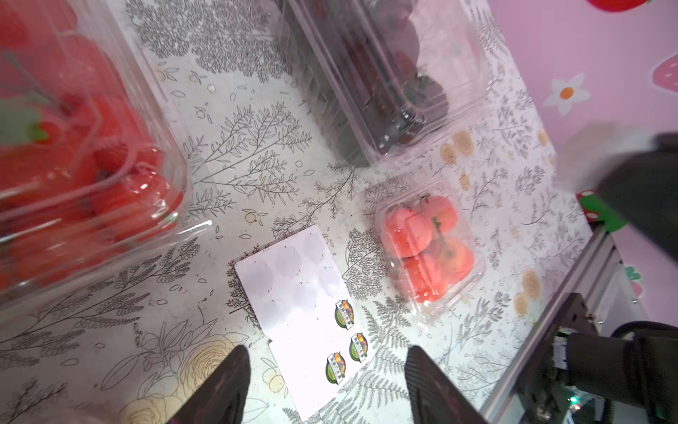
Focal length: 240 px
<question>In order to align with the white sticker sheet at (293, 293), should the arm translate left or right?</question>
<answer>Left</answer>
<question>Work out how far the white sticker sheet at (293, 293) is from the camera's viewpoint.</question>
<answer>18.0 cm</answer>
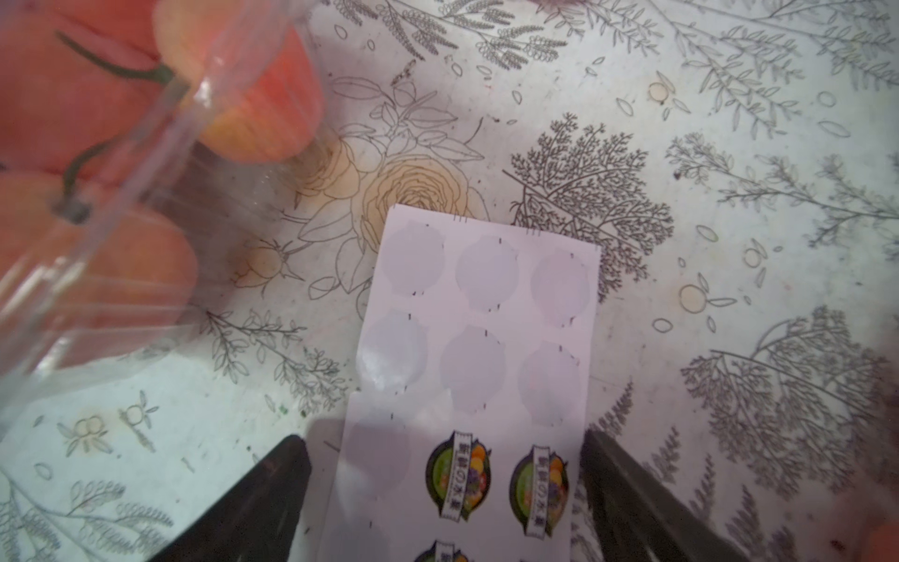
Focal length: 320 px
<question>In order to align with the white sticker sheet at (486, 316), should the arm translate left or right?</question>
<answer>Right</answer>
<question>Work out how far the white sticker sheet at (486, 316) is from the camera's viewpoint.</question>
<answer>10.6 cm</answer>
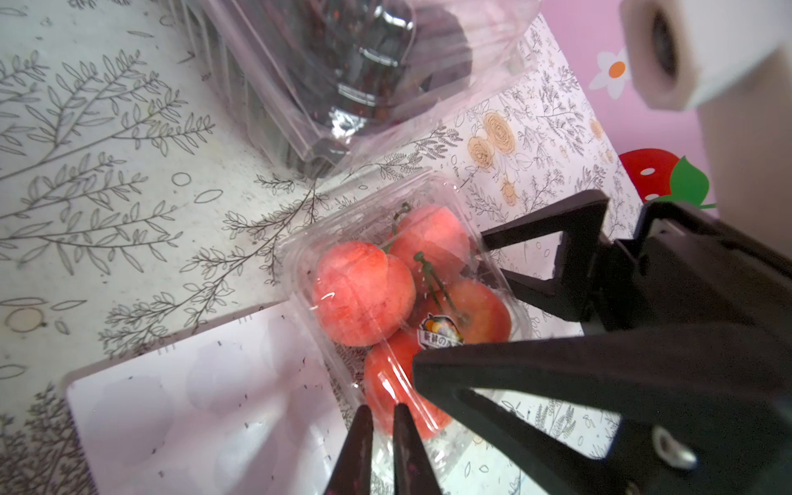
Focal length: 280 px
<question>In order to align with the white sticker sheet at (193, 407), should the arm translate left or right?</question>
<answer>Left</answer>
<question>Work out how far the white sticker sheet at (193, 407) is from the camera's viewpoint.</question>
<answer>9.5 cm</answer>
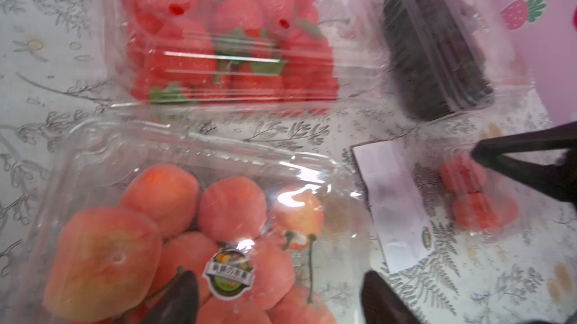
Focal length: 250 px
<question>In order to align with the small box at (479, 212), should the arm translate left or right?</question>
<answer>Right</answer>
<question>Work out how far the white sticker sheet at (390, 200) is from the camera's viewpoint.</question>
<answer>24.9 cm</answer>
